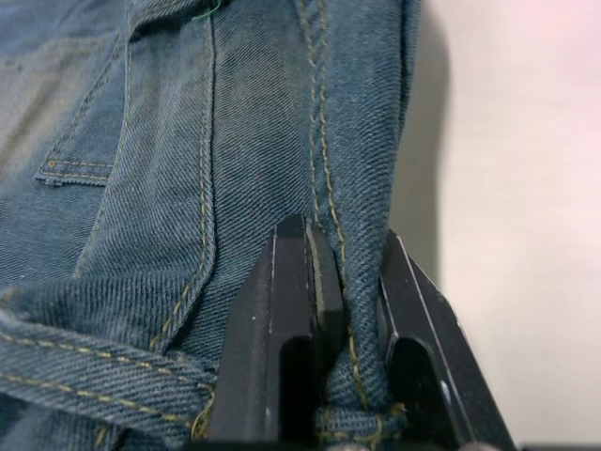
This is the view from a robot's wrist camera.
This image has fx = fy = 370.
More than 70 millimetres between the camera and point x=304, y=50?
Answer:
yes
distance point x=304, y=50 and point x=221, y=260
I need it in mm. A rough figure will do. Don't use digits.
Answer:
seventy-two millimetres
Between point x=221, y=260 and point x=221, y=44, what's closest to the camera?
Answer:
point x=221, y=260
